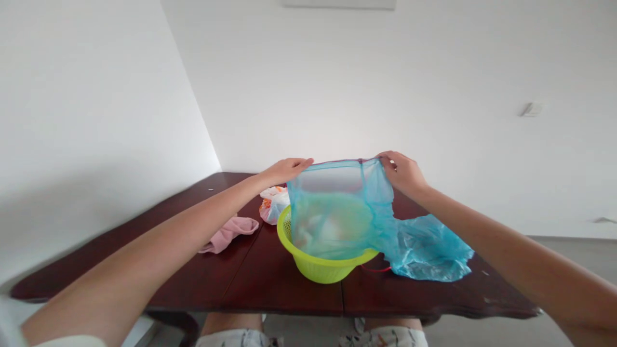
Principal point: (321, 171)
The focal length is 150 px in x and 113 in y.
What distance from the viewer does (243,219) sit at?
563 millimetres

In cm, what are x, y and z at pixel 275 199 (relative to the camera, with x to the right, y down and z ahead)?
(-19.3, 15.7, 62.5)

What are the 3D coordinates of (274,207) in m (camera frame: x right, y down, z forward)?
(-0.184, 0.189, 0.590)

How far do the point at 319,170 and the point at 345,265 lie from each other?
0.913ft

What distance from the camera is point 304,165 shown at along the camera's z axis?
382 millimetres

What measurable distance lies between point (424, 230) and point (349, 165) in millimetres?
484

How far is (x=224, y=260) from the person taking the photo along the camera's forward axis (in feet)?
1.61

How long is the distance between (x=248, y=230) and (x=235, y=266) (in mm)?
145

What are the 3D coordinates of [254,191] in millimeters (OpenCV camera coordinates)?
(-151, 60, 339)

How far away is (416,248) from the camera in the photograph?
514mm

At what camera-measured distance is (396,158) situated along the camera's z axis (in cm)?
35.3

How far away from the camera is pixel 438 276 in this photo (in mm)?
442

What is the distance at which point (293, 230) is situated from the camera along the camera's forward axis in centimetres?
40.4

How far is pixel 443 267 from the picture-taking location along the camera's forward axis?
46.7cm

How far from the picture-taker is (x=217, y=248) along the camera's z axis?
1.480 feet
